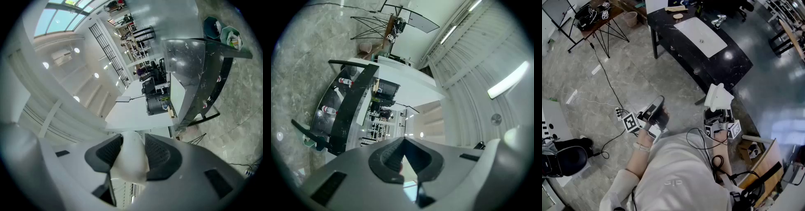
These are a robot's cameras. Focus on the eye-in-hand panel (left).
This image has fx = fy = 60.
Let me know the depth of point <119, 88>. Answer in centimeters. 811.6
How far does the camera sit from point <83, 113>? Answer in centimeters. 137.1
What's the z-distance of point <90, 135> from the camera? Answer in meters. 1.564
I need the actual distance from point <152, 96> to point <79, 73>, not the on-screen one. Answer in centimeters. 661.0
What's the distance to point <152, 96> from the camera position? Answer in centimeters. 205.2
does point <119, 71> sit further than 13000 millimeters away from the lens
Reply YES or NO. NO
